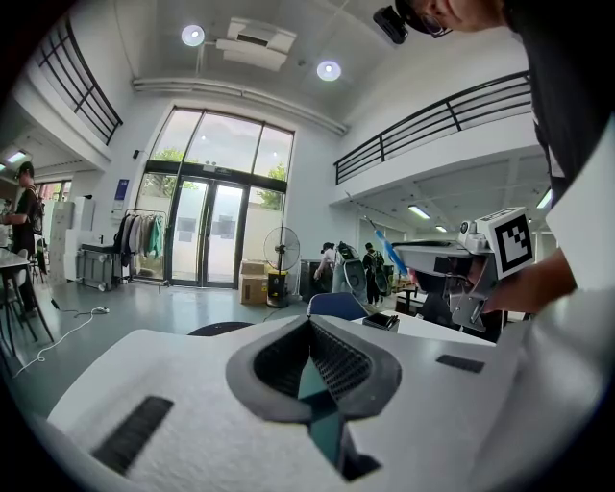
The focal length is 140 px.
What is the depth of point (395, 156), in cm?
240.0
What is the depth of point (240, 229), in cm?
317.5
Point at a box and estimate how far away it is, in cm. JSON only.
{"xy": [253, 285], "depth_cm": 249.5}
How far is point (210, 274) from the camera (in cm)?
289.6
